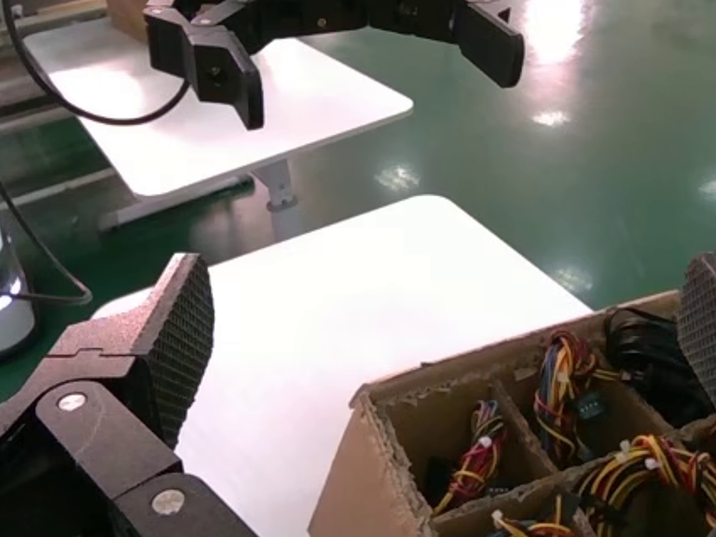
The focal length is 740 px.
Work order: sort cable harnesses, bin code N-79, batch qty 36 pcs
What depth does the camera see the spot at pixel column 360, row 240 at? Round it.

107 centimeters

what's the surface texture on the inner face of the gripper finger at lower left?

small raised grid bumps

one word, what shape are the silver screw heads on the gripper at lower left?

round

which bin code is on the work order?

N-79

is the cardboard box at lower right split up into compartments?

Yes, it has dividers making separate compartments.

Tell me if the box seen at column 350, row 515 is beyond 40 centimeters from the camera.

Yes

